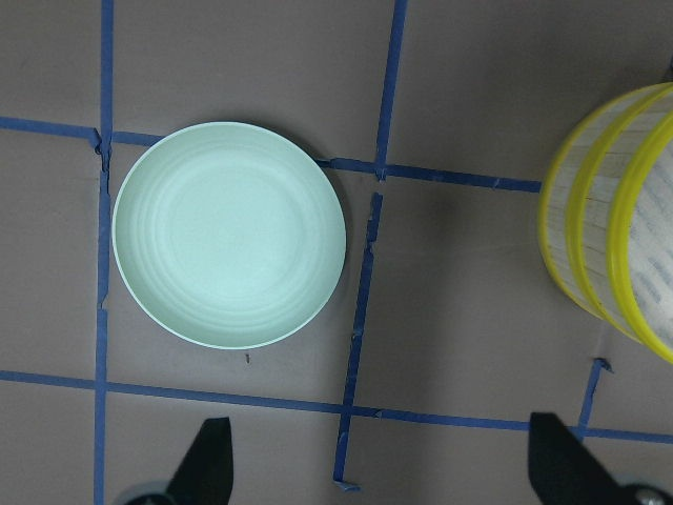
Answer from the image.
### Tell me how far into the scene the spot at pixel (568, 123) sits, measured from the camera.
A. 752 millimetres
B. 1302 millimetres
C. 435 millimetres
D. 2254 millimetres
C.

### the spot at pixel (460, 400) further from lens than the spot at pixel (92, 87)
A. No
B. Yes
B.

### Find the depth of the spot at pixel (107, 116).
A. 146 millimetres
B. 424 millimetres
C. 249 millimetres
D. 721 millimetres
B.

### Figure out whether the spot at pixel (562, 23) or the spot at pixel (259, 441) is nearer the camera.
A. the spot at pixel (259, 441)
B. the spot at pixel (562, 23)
B.

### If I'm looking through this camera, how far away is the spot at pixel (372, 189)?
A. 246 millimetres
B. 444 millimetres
B.

